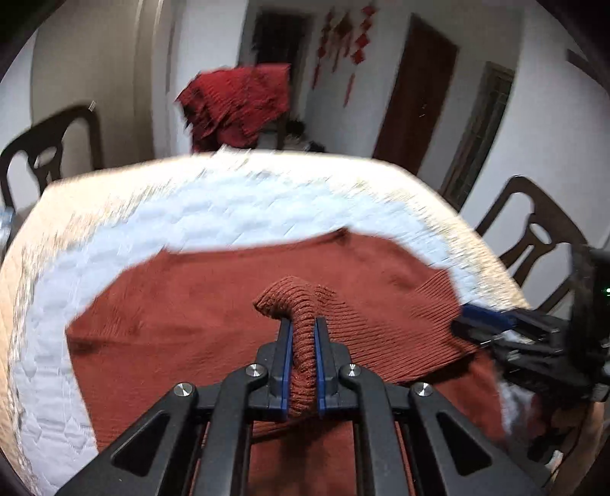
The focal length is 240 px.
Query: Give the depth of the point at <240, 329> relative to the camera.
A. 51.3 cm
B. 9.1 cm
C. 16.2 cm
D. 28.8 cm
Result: C. 16.2 cm
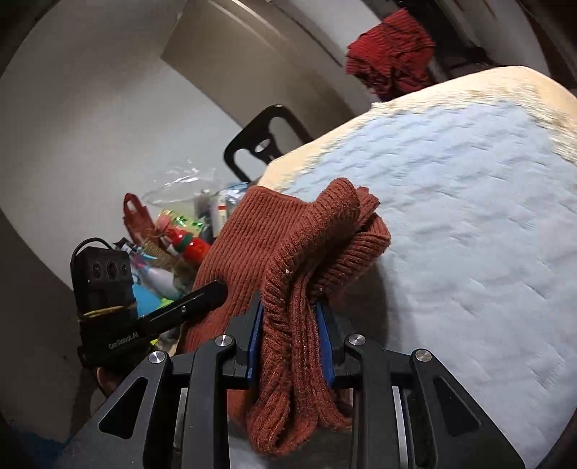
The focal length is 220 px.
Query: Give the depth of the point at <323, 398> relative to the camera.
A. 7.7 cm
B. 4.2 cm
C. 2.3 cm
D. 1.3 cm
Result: A. 7.7 cm
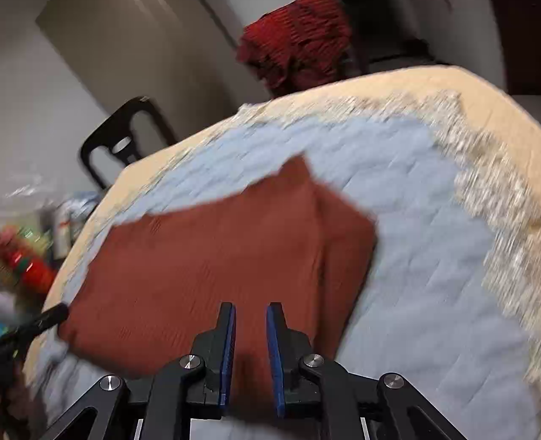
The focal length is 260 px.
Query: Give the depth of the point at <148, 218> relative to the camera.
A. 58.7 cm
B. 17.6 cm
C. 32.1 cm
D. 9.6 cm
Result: C. 32.1 cm
